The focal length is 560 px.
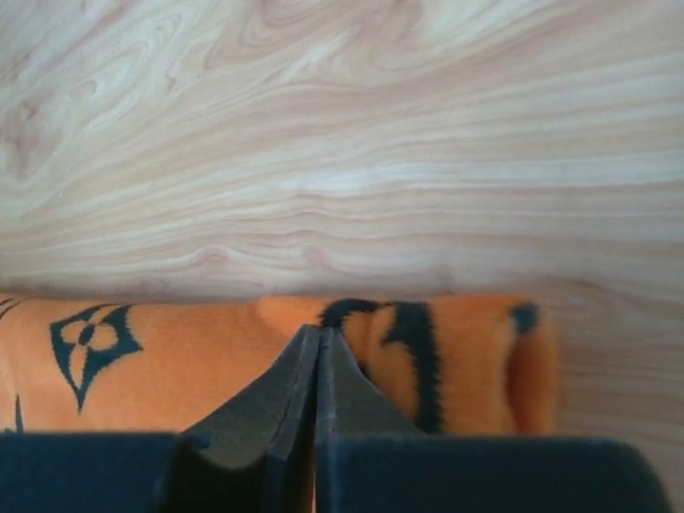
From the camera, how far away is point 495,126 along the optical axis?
138mm

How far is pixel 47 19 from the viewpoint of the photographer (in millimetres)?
369

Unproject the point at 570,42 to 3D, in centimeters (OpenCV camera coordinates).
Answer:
(5.1, -4.8, 12.5)

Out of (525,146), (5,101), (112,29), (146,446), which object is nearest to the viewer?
(146,446)

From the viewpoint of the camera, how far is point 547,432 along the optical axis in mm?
121

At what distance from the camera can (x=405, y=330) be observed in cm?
13.2

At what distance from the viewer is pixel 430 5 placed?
152mm

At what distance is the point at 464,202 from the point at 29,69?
1.240ft

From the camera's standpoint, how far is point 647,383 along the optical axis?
11.3cm

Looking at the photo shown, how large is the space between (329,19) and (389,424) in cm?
14.0

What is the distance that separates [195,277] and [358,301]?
10.6 centimetres

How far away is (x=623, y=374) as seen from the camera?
11.6 cm

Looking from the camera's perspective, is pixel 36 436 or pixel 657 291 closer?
pixel 36 436

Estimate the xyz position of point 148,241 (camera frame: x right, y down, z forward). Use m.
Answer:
(-0.094, -0.007, 0.269)

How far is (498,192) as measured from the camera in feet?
0.45

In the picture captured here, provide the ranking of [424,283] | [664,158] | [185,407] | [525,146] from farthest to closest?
[185,407]
[424,283]
[525,146]
[664,158]

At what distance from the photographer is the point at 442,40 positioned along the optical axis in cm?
14.9

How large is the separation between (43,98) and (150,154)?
0.543 ft

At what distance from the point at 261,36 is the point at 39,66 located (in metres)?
0.26

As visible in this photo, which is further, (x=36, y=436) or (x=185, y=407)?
(x=185, y=407)

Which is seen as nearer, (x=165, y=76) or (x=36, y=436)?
(x=36, y=436)

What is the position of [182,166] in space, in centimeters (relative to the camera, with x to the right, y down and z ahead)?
(-7.0, -3.9, 24.5)

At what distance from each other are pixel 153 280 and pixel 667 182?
0.22 metres
